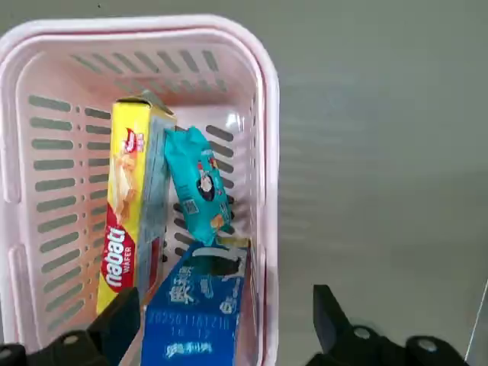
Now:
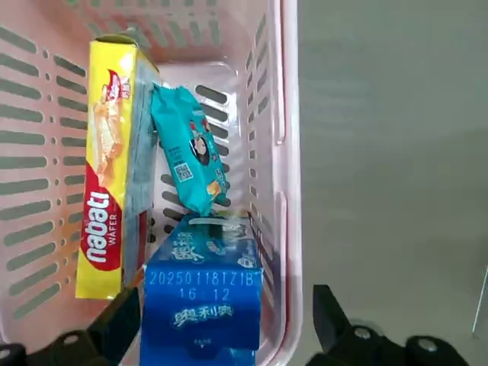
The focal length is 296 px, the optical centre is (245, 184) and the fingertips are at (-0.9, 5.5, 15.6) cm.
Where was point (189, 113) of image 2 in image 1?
[197, 154]
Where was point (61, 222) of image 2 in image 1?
[86, 248]
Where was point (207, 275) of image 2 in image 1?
[193, 318]
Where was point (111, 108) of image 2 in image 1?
[128, 160]
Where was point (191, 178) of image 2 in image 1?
[197, 212]
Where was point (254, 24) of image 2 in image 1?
[250, 91]
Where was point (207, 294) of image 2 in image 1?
[193, 333]
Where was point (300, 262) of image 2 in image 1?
[276, 305]
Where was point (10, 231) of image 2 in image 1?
[46, 261]
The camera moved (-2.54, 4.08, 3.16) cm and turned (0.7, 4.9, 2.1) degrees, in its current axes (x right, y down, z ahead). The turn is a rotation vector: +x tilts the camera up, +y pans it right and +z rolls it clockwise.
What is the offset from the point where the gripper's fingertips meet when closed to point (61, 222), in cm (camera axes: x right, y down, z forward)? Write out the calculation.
Match in image 1: (86, 248)
Lens distortion: small
With the camera's turn undone = (86, 248) rotated by (-0.7, -4.9, -2.1) degrees = (54, 262)
Disparity in y = 262 - 222 = 40 px
Pixels from centre = 262 - 184 = 78 px
Depth = (focal length * move down - pixels from centre * move ahead) / disparity = (296 * 4.08 - 78 * 3.16) / 40 = (1207.68 - 246.48) / 40 = 961.2 / 40 = 24.0 cm
Right of the camera = (x - centre x) * depth / focal length = (61 - 245) * 24.0 / 296 = -14.9 cm
Down from the camera = (y - centre y) * depth / focal length = (222 - 184) * 24.0 / 296 = 3.1 cm
From the fingertips = (right, down, depth) - fingertips = (-14.9, 3.1, 24.0) - (-0.9, 5.5, 15.6) = (-14.0, -2.4, 8.4) cm
Between the fingers? no
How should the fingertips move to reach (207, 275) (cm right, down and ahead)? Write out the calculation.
Match in image 1: (193, 318)
Lens distortion: small
With the camera's turn undone = (193, 318) rotated by (-0.7, -4.9, -2.1) degrees = (171, 327)
Disparity in y = 327 - 275 = 52 px
Pixels from centre = 327 - 184 = 143 px
Depth = (focal length * move down - pixels from centre * move ahead) / disparity = (296 * 4.08 - 143 * 3.16) / 52 = (1207.68 - 451.88) / 52 = 755.8 / 52 = 14.5 cm
Right of the camera = (x - centre x) * depth / focal length = (207 - 245) * 14.5 / 296 = -1.9 cm
Down from the camera = (y - centre y) * depth / focal length = (275 - 184) * 14.5 / 296 = 4.5 cm
From the fingertips = (right, down, depth) - fingertips = (-1.9, 4.5, 14.5) - (-0.9, 5.5, 15.6) = (-1.0, -1.0, -1.1) cm
Between the fingers? maybe
